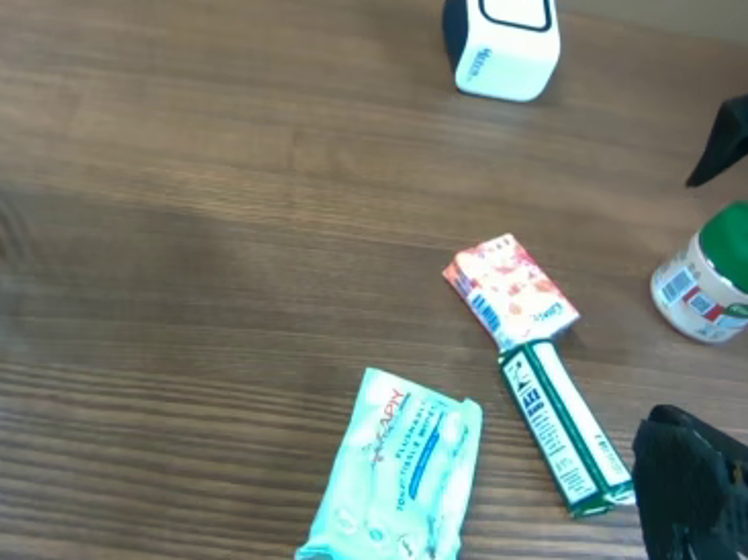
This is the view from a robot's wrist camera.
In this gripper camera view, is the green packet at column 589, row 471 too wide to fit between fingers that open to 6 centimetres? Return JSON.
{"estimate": false}
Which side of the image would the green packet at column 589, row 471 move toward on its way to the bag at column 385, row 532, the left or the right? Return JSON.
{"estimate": "left"}
